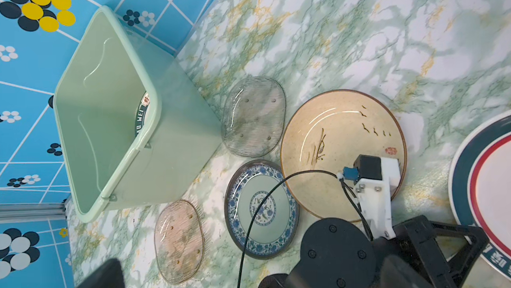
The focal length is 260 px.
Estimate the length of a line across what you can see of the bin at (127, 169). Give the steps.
Real size ≈ 37.9 cm
Opposite edges: (109, 8), (156, 203)
Apparent size = √((156 − 109)² + (203 − 8)²) = 201 px
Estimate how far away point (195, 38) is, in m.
0.664
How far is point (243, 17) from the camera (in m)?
0.580
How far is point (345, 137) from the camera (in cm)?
40.1
